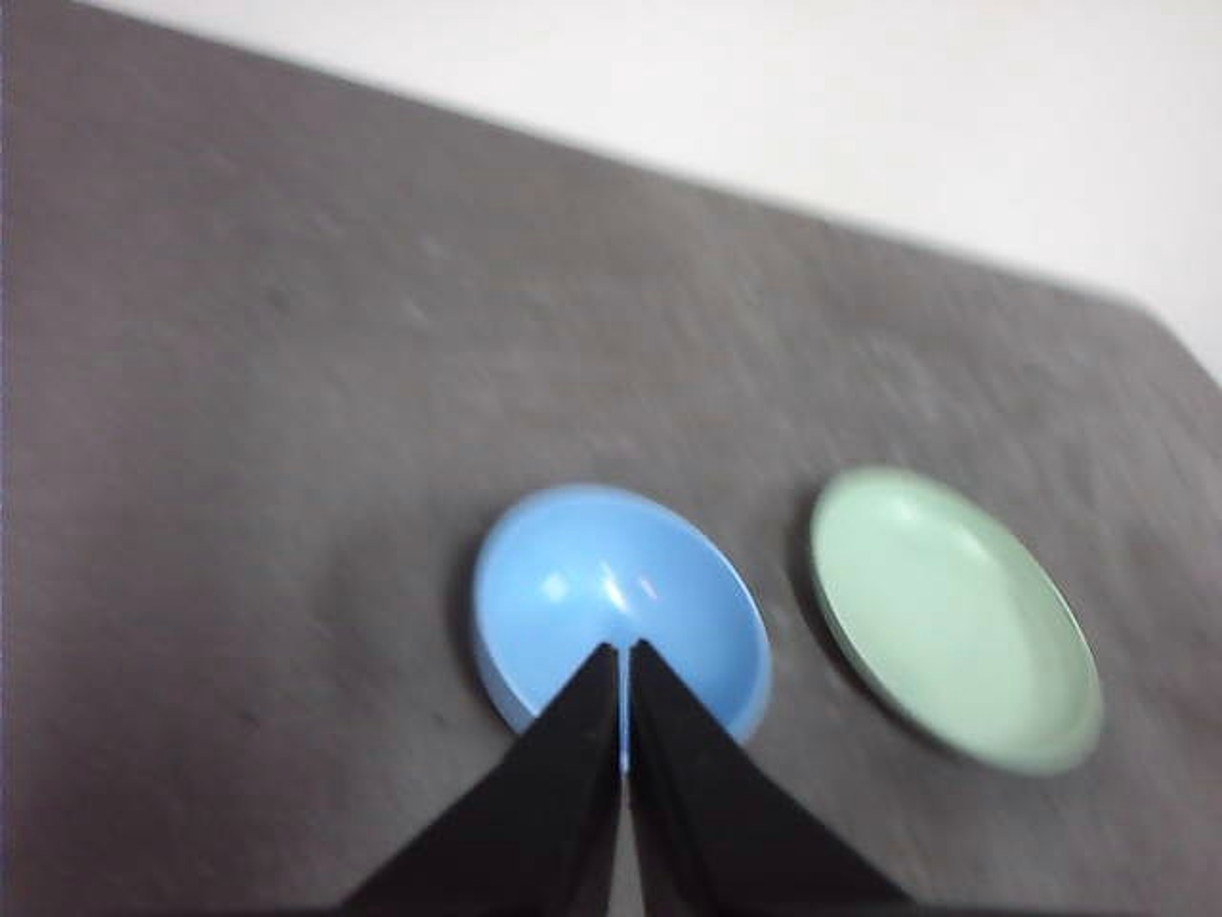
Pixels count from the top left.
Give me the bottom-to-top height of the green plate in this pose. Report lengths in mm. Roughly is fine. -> 25 mm
